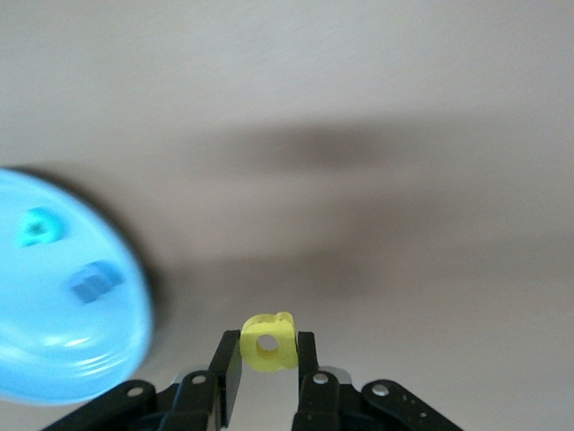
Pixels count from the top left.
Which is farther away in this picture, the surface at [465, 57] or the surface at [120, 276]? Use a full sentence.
Checking the surface at [465, 57] against the surface at [120, 276], the farther from the camera turns out to be the surface at [120, 276].
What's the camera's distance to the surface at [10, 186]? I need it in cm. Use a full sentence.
The camera is separated from the surface at [10, 186] by 23.7 centimeters.
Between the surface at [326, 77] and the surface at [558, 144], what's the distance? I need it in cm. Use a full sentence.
The Euclidean distance from the surface at [326, 77] to the surface at [558, 144] measures 15.3 centimeters.
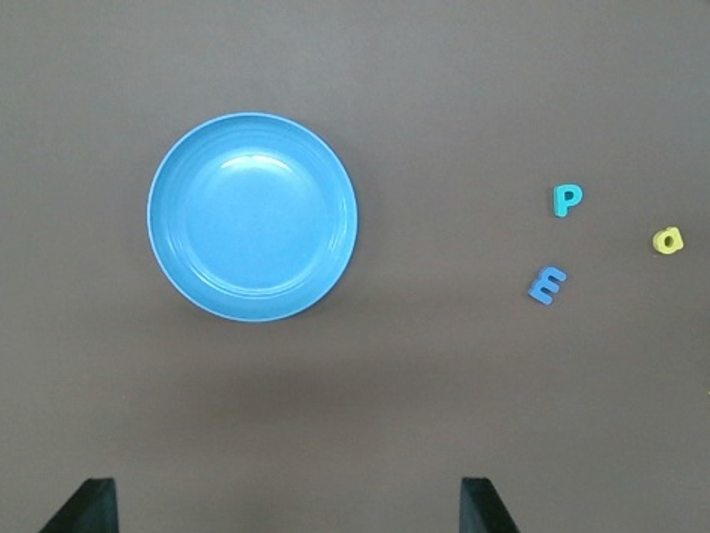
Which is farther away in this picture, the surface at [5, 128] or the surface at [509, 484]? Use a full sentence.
Checking the surface at [5, 128] against the surface at [509, 484], the farther from the camera turns out to be the surface at [509, 484].
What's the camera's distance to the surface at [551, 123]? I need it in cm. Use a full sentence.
The camera is separated from the surface at [551, 123] by 57.6 centimeters.
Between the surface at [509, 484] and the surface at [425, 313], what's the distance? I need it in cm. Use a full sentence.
The Euclidean distance from the surface at [509, 484] to the surface at [425, 313] measures 21.7 centimeters.
